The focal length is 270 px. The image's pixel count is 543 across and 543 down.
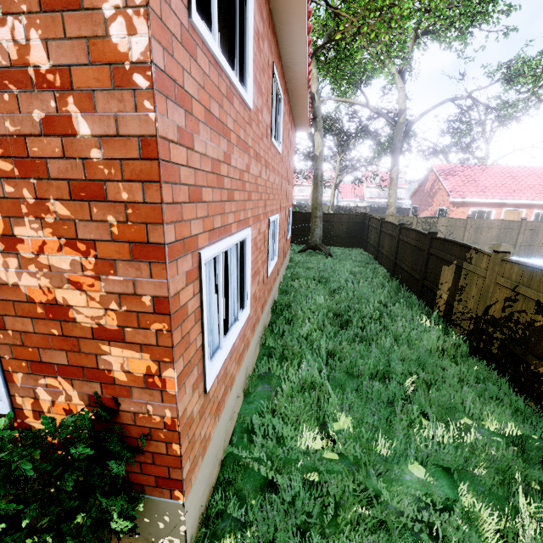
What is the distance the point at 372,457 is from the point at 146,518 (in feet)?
8.65

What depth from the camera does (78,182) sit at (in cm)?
172

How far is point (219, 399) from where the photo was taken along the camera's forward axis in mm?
3160

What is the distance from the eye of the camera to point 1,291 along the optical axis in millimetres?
2025

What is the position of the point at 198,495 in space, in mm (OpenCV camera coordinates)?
(-723, 2238, 2707)

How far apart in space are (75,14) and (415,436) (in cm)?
537

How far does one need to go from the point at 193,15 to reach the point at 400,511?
4969 millimetres

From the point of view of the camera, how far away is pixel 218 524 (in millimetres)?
2842

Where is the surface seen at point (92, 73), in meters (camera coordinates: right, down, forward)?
(-1.01, -1.12, 1.54)

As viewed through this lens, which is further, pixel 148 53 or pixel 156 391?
pixel 156 391

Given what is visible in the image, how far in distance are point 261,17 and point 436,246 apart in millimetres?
7179

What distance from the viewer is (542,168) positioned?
25.8m

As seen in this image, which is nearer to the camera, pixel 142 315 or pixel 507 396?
pixel 142 315

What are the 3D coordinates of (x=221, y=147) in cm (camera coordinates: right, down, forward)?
(-49, -122, 266)

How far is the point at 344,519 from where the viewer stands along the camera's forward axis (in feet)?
9.33

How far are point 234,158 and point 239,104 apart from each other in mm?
663

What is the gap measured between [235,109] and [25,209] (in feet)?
7.36

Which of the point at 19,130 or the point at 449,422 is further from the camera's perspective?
the point at 449,422

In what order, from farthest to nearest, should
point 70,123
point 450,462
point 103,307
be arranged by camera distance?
point 450,462, point 103,307, point 70,123

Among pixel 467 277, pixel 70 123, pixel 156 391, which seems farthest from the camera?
pixel 467 277

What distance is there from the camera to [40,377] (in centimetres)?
220

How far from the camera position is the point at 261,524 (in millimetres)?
2854

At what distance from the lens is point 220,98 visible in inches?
100
